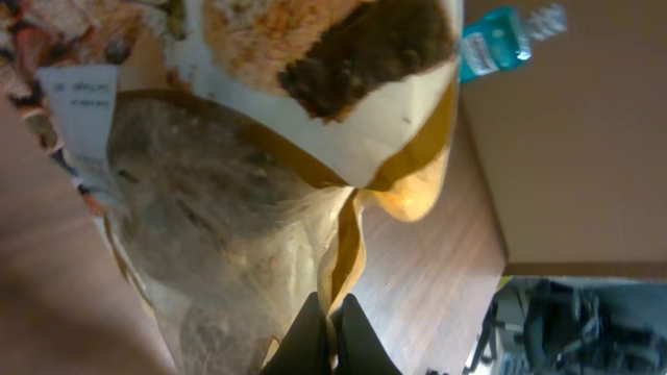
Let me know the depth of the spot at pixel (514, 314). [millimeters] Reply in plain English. The distance from the camera to the spot at pixel (514, 314) is 1576 mm.
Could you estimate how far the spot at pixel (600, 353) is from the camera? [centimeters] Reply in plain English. The spot at pixel (600, 353) appears at a camera distance of 154.5 cm.
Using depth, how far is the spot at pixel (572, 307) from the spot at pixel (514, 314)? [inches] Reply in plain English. A straight line from the spot at pixel (572, 307) to the spot at pixel (514, 314) would be 9.3 in long.
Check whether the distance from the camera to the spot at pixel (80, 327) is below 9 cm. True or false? false
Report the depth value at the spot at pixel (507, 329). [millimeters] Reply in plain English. The camera sees the spot at pixel (507, 329) at a depth of 1609 mm.
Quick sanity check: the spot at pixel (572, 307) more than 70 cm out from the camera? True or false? true
